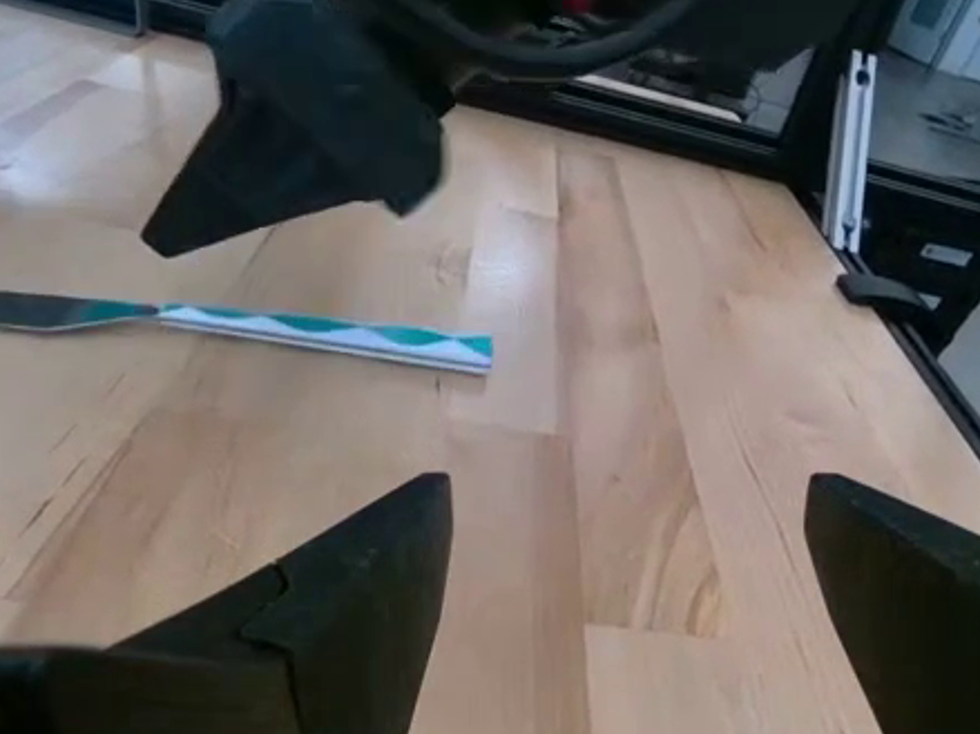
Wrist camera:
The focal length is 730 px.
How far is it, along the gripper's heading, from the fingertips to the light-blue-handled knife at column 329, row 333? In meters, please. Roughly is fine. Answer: 0.17
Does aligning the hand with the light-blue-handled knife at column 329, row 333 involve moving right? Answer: no
